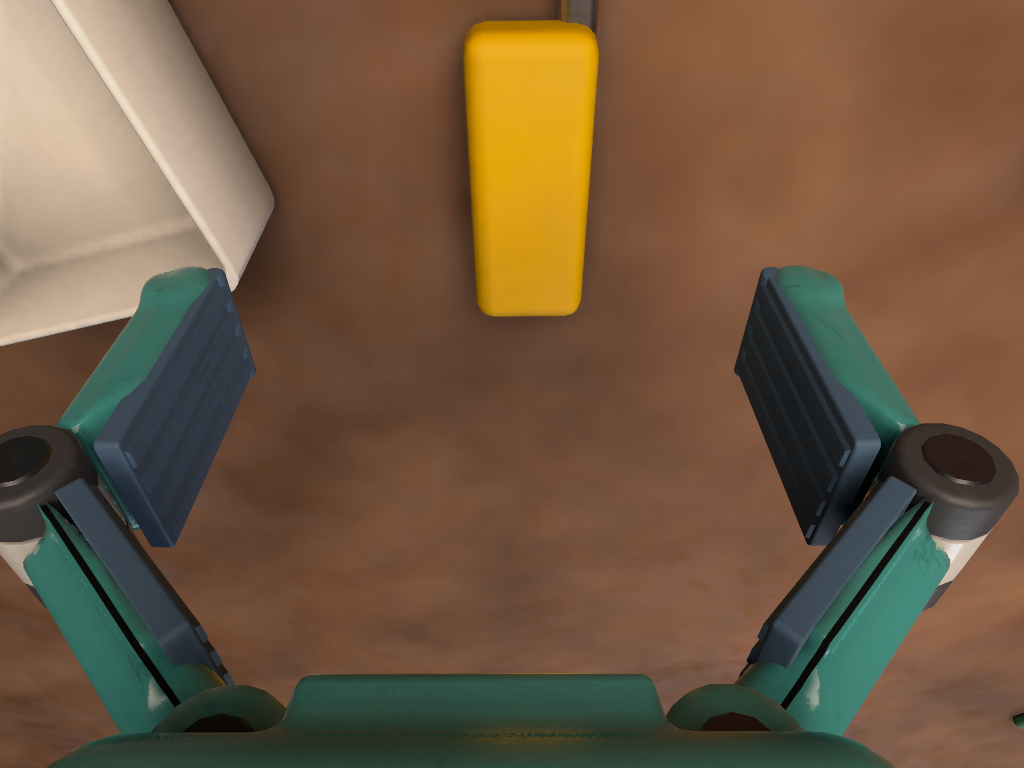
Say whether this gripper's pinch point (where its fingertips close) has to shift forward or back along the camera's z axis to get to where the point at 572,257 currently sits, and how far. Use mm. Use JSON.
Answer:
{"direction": "forward", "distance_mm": 82}

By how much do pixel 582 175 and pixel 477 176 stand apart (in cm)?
3.0

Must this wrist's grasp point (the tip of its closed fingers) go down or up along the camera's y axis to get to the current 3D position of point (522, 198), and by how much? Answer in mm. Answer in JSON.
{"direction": "up", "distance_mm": 41}

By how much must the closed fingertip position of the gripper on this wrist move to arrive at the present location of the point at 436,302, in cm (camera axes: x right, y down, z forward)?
(-2.3, -1.6, 11.5)

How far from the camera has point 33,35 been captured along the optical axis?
0.186 meters

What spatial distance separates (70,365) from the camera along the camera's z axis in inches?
10.71

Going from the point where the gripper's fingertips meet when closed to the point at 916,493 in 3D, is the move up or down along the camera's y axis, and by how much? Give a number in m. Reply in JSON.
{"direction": "down", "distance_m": 0.027}

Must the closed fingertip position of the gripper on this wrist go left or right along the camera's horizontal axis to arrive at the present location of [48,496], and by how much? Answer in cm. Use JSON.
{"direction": "left", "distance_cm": 5.5}

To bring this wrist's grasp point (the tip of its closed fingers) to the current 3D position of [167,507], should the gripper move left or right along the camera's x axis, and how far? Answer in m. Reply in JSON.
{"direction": "left", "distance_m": 0.049}

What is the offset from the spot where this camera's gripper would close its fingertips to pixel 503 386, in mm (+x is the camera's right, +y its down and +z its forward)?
(0, 14, 144)

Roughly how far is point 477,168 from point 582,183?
3.0cm

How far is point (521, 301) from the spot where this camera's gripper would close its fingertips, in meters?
0.094

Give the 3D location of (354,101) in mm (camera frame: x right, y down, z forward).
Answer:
(-45, -81, 202)

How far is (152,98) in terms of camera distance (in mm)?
166

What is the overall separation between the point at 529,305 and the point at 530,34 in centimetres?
8.2

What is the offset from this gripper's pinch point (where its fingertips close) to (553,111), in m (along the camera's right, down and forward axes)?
(0.014, -0.059, 0.050)

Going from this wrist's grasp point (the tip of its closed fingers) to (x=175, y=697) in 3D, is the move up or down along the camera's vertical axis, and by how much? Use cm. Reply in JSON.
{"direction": "down", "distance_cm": 4.7}

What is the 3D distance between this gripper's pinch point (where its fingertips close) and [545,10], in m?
0.099

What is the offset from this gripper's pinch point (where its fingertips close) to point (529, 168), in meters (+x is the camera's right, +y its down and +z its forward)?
(0.008, -0.047, 0.061)

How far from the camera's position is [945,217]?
22.8 centimetres
